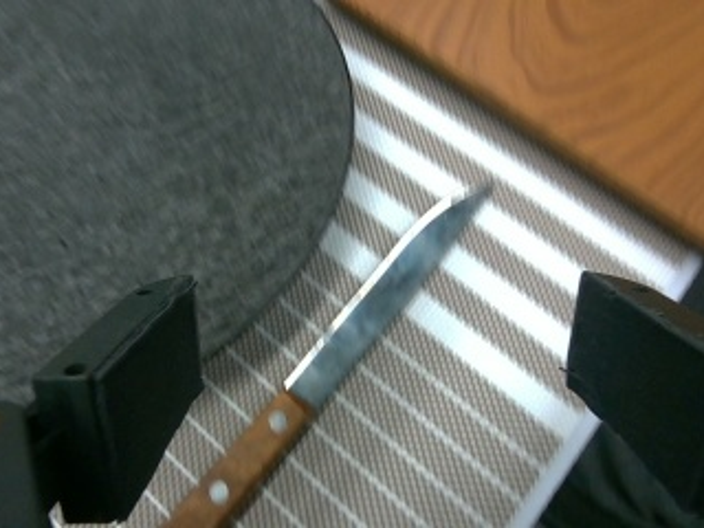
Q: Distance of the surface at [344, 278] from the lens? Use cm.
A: Approximately 17.2 cm.
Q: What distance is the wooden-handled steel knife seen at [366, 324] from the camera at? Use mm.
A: Approximately 165 mm.
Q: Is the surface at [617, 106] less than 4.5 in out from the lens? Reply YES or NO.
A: NO.
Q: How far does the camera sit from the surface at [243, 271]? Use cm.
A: Approximately 16.0 cm.
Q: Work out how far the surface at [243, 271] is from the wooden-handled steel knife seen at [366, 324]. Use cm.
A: Approximately 4.6 cm.
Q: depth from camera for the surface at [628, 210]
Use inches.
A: Approximately 7.1 in.
